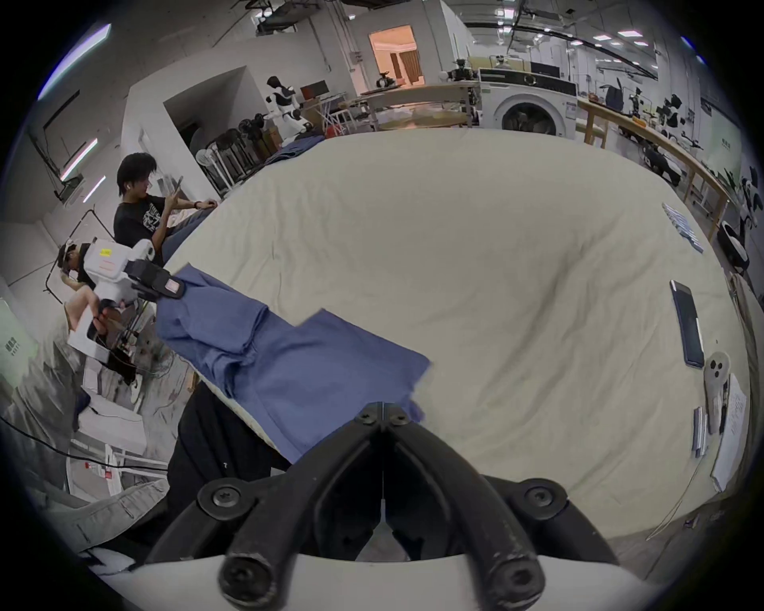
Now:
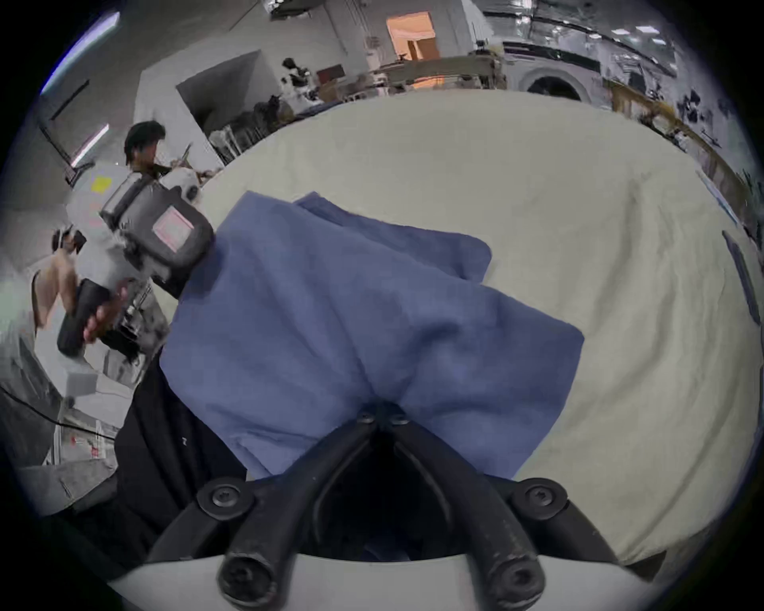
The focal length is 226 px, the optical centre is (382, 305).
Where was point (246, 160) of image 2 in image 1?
[238, 206]
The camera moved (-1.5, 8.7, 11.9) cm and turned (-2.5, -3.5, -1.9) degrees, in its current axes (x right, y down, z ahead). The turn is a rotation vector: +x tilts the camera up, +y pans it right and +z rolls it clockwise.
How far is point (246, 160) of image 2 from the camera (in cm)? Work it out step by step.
Match in image 1: (238, 206)
Lens distortion: too large to triangulate
Estimated depth ≈ 61.3 cm
